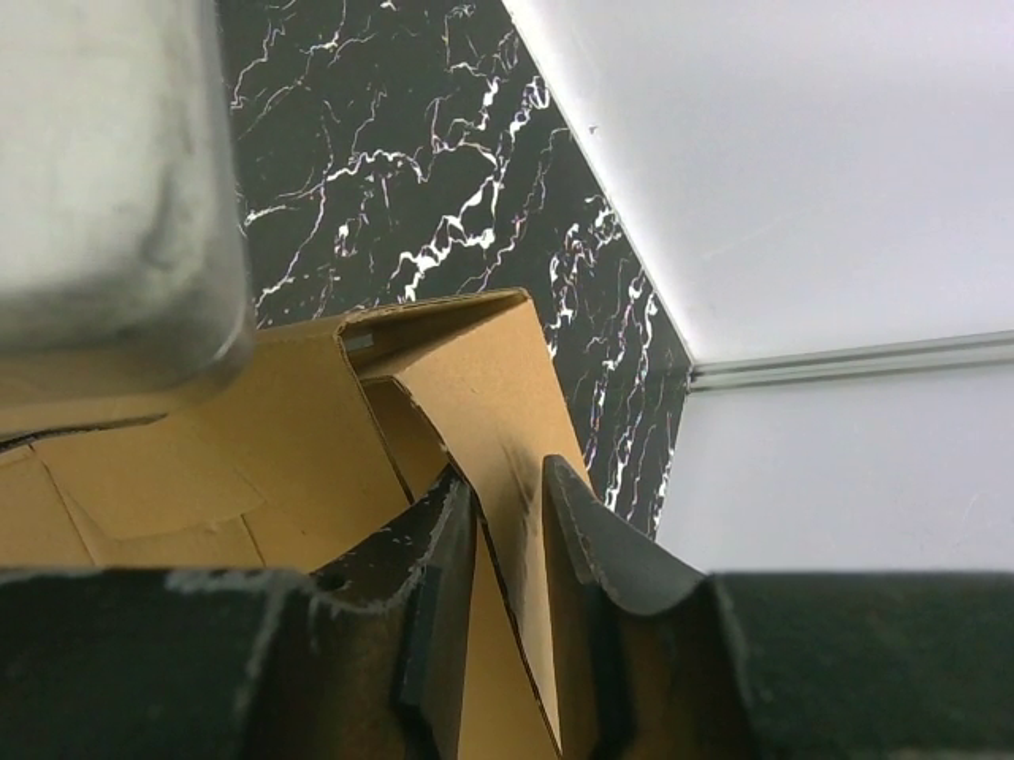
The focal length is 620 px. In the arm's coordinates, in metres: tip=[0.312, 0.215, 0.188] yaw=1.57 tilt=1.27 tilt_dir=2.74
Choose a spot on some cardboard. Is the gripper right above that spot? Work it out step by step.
Cardboard: at (350, 407)
Where the gripper would land: (505, 467)
Gap right in the picture ≈ -0.039 m
Gap up in the picture ≈ 0.011 m
Picture right, in the arm's axes = (cos(yaw), sin(yaw)) = (cos(1.57), sin(1.57)) = (0.001, 1.000)
Picture up, in the arm's axes = (-sin(yaw), cos(yaw)) = (-1.000, 0.001)
Move = gap right × picture right + gap up × picture up = -0.039 × (0.001, 1.000) + 0.011 × (-1.000, 0.001) = (-0.011, -0.039) m
Goal = tip + move = (0.312, 0.215) + (-0.011, -0.039) = (0.301, 0.176) m
Length of the move = √((-0.011)² + (-0.039)²) = 0.041 m
Lined up (within 0.02 m)? 0.041 ≥ 0.02, so no
